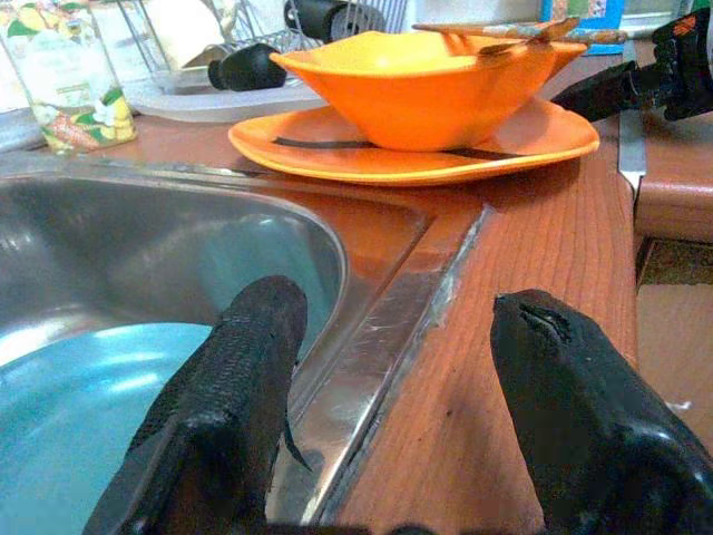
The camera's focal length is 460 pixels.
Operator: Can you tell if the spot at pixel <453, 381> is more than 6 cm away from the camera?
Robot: Yes.
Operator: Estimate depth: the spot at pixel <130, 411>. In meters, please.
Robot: 0.292 m.
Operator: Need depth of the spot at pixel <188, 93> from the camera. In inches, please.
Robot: 19.3 in.
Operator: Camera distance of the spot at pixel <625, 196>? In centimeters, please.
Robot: 23.9 cm.
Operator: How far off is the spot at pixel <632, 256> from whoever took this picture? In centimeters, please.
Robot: 19.5 cm.
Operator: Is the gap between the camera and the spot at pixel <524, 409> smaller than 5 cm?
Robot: No.
